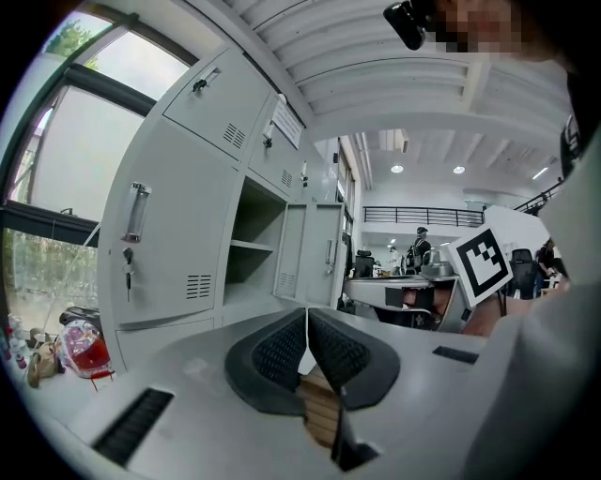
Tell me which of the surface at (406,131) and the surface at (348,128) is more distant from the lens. The surface at (406,131).
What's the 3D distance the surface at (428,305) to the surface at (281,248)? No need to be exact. About 54 cm.
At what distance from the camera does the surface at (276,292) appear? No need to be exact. About 59 cm.
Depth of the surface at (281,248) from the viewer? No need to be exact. About 60 cm.
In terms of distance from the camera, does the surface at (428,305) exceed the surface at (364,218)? Nope.
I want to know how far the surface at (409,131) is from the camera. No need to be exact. About 301 cm.
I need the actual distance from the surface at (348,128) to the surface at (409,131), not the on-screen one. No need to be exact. About 371 cm.
